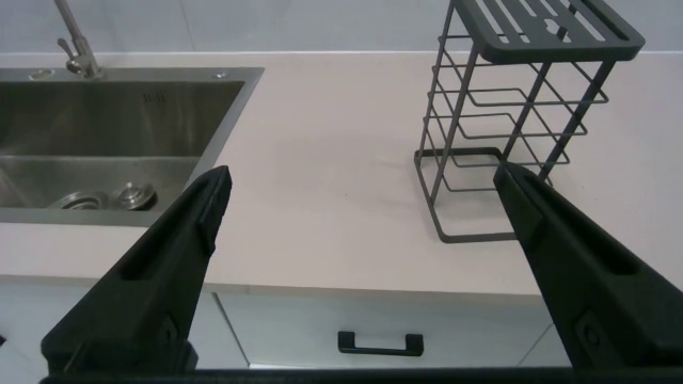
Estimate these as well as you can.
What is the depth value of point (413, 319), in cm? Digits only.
37.6

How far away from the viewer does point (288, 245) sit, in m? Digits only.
0.369

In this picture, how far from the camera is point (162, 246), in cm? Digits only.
9.0

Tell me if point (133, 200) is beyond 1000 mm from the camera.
nope

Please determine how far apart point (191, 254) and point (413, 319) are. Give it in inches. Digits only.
12.9

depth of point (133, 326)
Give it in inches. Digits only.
2.6

